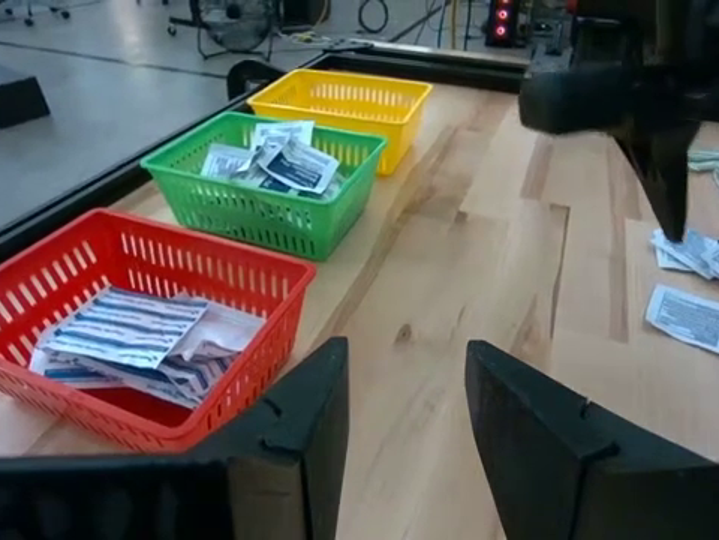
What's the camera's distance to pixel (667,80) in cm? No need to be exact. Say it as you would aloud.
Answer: Twenty-two centimetres
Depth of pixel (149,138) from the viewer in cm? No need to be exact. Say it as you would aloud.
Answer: Two hundred sixty centimetres
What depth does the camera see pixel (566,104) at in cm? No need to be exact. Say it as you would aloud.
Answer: Twenty-two centimetres
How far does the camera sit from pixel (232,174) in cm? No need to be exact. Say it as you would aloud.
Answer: Thirty-three centimetres
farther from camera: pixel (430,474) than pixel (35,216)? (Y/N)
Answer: N
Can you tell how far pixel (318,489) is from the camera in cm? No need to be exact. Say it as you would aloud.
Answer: Seven centimetres
